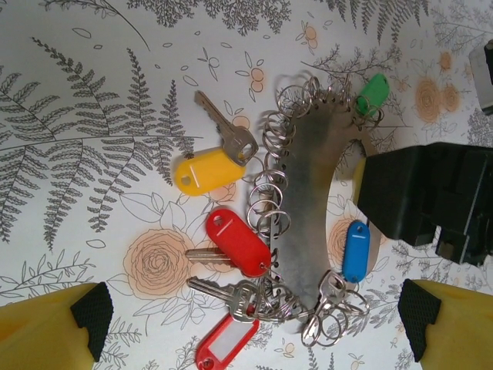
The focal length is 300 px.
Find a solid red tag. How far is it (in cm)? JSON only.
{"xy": [237, 240], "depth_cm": 18.3}
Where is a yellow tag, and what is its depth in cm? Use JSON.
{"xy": [202, 171], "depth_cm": 17.7}
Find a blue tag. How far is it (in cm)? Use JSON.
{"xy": [356, 250], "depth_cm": 24.1}
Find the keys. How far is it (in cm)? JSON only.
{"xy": [231, 297], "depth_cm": 19.4}
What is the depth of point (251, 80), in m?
0.202
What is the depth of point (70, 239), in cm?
15.2
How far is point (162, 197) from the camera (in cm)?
17.4
